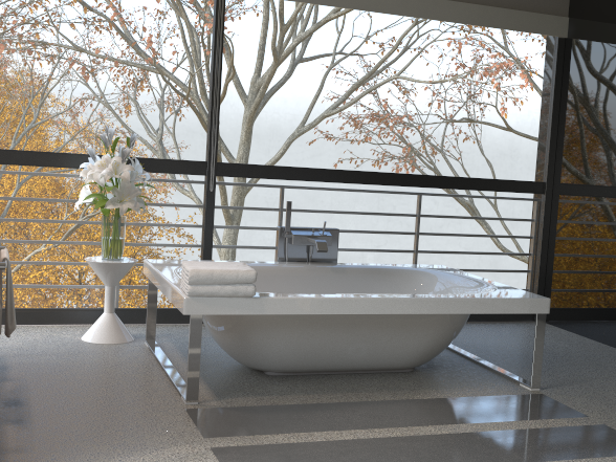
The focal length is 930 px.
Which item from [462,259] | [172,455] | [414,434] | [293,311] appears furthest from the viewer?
[462,259]

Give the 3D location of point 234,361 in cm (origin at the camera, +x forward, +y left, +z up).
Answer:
(525, 41, -73)

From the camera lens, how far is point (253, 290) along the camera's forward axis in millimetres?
4359

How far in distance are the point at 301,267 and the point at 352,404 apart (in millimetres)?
1376

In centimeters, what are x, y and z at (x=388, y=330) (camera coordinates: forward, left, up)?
(489, -42, -53)

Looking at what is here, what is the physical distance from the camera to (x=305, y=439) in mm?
3915

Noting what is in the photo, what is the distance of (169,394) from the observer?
14.8 ft

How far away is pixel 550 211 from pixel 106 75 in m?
3.68

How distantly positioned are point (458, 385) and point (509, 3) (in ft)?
10.2

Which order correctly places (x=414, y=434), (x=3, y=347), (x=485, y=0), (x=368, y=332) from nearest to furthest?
(x=414, y=434), (x=368, y=332), (x=3, y=347), (x=485, y=0)

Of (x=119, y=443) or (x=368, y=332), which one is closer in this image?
(x=119, y=443)

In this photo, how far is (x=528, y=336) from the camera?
6.44m

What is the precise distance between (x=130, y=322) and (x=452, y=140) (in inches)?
147

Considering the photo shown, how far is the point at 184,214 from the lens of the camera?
7.68m

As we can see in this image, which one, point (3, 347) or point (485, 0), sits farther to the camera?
point (485, 0)

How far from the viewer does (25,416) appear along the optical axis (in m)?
4.07

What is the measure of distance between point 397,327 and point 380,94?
3764 millimetres

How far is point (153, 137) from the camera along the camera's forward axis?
21.4 meters

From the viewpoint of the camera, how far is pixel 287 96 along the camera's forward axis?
799 cm

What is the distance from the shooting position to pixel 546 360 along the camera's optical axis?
5.68 meters

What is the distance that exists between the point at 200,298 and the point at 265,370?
0.81 meters

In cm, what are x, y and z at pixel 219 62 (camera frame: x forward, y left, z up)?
(613, 57, 110)

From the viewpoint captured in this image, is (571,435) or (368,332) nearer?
(571,435)
